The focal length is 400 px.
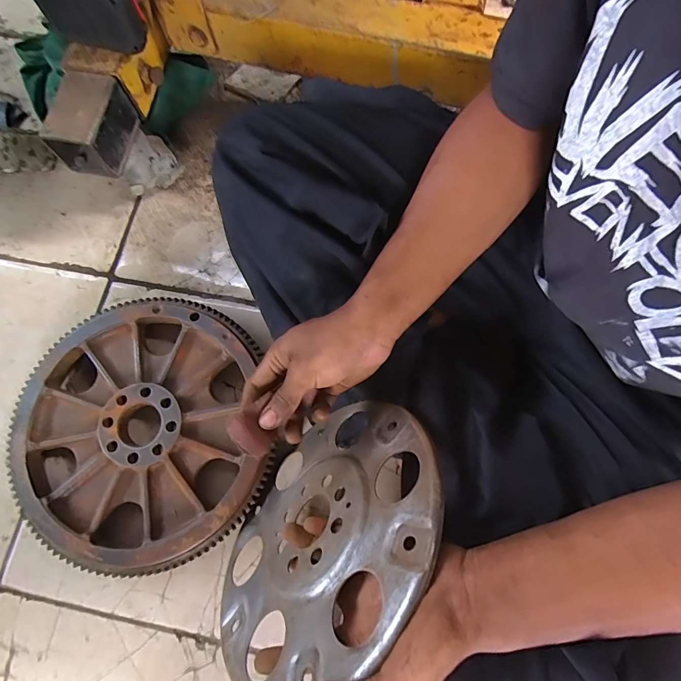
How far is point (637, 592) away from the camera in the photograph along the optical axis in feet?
0.805

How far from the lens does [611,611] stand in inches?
9.67

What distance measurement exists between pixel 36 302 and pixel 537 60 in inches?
25.45

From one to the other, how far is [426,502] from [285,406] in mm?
136

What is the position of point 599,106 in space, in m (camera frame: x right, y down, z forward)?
(0.156, -0.141, 0.242)

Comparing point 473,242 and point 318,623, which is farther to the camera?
point 473,242

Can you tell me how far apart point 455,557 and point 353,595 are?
0.301 ft

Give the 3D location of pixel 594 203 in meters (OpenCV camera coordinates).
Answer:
(0.180, -0.097, 0.283)

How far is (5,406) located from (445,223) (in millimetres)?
604

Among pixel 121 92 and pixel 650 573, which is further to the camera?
pixel 121 92

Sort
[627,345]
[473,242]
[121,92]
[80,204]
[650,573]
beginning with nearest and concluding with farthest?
[650,573] → [627,345] → [473,242] → [121,92] → [80,204]

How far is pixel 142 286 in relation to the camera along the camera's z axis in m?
0.575

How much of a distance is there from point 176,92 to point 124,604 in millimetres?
683

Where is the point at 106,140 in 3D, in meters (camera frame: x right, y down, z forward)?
(-0.274, -0.234, 0.470)

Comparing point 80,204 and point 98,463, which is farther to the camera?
point 80,204

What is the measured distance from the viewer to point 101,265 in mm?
584

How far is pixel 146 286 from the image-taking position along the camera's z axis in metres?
0.577

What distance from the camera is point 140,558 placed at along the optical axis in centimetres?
43.5

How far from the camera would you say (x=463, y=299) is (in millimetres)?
419

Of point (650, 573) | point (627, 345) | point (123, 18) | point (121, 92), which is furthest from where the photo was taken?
point (121, 92)

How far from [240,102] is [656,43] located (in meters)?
0.609

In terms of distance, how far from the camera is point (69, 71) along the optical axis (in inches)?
18.67

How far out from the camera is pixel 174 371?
19.72 inches
